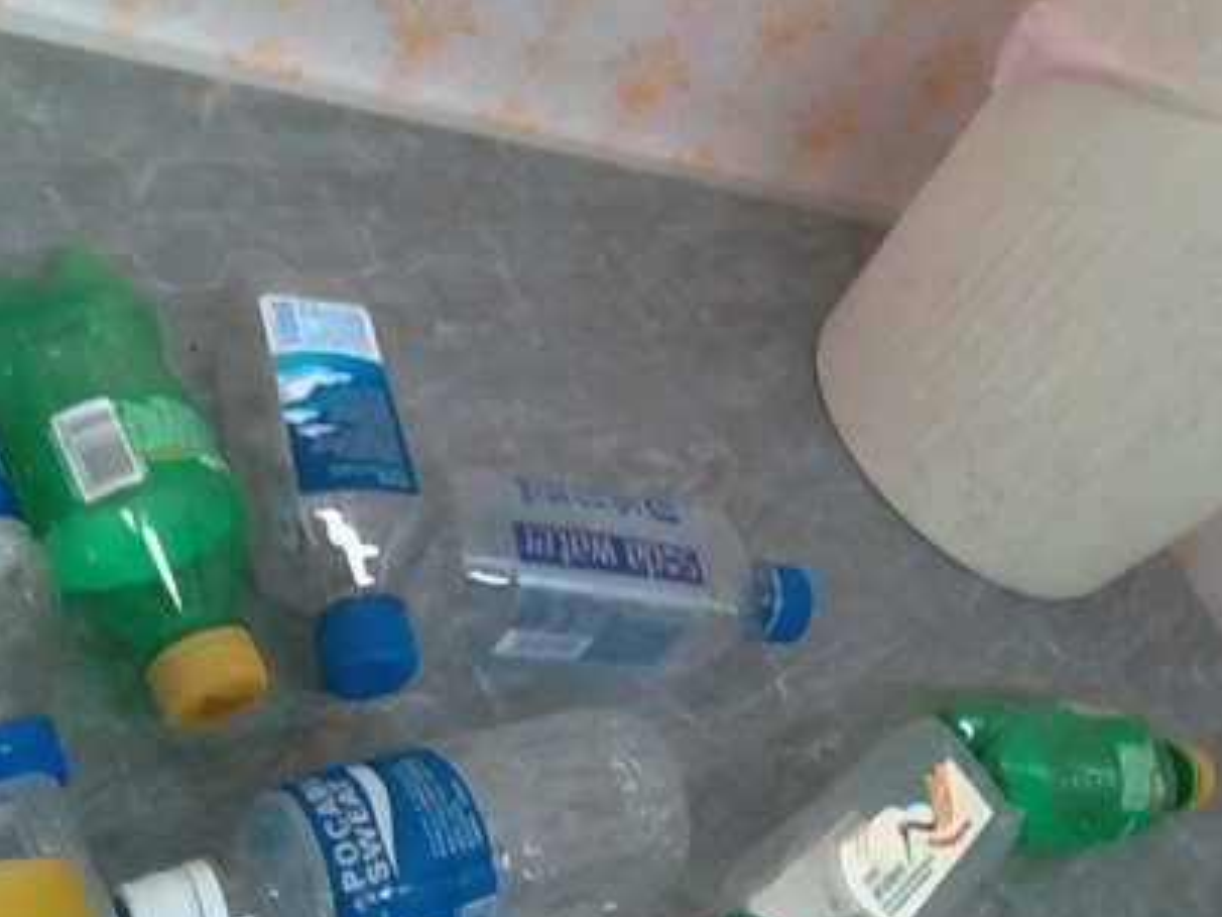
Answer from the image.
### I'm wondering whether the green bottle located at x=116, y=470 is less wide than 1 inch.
no

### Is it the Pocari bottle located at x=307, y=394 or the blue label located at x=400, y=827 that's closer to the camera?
The blue label is closest.

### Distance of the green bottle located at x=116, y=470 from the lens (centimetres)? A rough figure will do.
Its depth is about 34 centimetres.

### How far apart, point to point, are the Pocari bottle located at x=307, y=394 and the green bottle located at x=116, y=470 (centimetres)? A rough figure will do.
7 centimetres

